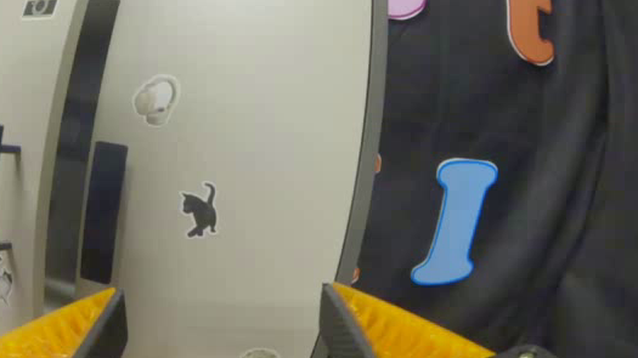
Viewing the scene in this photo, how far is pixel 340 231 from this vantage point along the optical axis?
342 mm

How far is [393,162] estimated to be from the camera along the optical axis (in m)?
0.745

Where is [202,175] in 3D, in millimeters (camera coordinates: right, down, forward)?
(-99, -3, 320)

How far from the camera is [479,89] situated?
28.79 inches

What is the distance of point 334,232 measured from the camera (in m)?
0.341

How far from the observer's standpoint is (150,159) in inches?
12.26

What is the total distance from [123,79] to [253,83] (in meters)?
0.119

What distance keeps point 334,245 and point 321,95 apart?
0.492 ft

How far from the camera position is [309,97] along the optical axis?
328mm

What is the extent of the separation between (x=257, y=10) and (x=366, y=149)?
0.173 meters

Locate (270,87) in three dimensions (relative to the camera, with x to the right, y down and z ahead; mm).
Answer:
(-40, -88, 322)

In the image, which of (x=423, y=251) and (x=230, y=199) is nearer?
(x=230, y=199)

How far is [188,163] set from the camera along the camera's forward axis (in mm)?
317

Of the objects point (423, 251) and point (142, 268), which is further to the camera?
point (423, 251)

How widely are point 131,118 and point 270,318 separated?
9.65 inches

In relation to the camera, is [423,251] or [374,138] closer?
[374,138]

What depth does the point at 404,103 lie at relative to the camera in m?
0.725

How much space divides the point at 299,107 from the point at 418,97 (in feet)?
1.517

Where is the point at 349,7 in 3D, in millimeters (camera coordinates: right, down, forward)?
(36, -176, 328)

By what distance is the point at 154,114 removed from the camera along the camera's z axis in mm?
308

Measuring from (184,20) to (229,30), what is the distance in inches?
1.74
